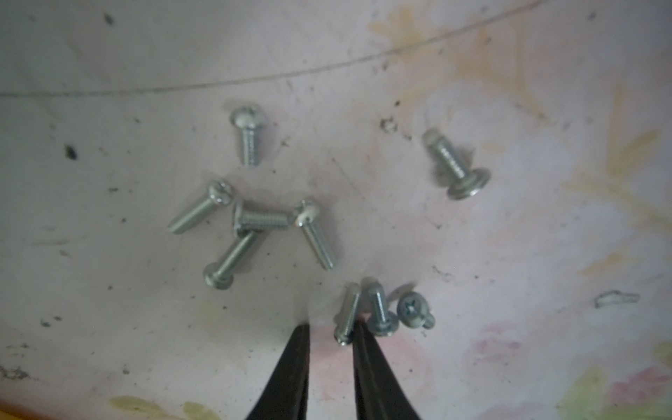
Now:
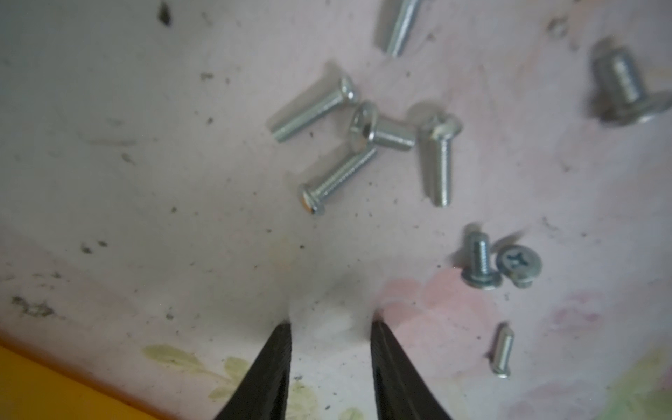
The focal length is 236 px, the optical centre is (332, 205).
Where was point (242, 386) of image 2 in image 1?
on the gripper
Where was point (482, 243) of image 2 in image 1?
[378, 294]
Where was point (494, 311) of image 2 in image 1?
[416, 346]
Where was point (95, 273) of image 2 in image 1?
[55, 341]
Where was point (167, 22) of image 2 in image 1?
[74, 157]
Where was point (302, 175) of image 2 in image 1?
[209, 252]
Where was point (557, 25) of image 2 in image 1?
[387, 123]
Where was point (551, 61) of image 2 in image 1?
[391, 149]
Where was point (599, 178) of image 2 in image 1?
[471, 231]
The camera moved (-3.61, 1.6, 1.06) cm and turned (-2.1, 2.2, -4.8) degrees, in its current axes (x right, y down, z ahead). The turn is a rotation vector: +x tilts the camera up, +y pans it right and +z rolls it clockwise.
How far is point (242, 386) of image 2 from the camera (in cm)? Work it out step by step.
In image 1: it moves with the camera, so can't triangulate
Estimated depth ≈ 6.5 cm
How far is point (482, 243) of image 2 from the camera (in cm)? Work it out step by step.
In image 1: (378, 294)
Lens distortion: small
Corrected for the turn = (378, 294) rotated by (2.1, -2.2, 4.8) degrees = (361, 287)
Shift in x = 361 - 482 = -121 px
Pixels from centre = 361 - 332 = 29 px
Depth = (focal length · move right - pixels from centre · move ahead) / shift = (236 · (-3.61) - 29 · 1.06) / (-121) = (-851.96 - 30.74) / (-121) = -882.7 / (-121) = 7.3 cm
